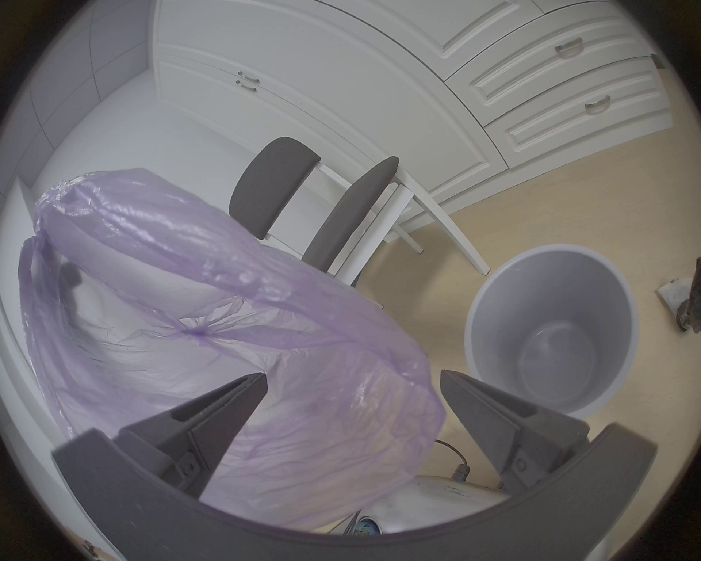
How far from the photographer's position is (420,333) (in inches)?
24.31

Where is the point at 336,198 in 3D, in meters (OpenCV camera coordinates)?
(-0.076, -0.449, 0.984)

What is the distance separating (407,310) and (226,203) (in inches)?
42.13

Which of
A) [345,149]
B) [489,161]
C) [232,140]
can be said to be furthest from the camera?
[232,140]

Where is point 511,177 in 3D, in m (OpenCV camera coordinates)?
(0.585, -0.376, 0.503)

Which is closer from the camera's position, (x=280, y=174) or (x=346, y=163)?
(x=280, y=174)

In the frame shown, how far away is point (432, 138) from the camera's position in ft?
1.722

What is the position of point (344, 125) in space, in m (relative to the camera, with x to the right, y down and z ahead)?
(-0.023, -0.589, 0.594)

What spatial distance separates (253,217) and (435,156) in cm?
70.5

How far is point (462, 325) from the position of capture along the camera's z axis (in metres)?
0.498

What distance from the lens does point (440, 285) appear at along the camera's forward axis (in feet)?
2.132

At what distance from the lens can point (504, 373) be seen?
259 mm

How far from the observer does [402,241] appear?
1.054 metres

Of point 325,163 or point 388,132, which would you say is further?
point 325,163

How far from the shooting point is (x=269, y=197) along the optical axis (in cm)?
62.1

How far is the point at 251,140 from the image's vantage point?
30.01 inches

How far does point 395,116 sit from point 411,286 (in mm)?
654

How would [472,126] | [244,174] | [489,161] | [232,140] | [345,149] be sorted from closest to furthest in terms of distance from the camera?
[472,126] → [489,161] → [244,174] → [345,149] → [232,140]

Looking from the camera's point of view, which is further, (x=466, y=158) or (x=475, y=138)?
(x=466, y=158)

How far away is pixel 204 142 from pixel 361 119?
0.898 meters

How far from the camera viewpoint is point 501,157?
1.512 ft

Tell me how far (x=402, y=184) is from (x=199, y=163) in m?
1.112

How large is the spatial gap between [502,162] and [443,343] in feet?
2.110
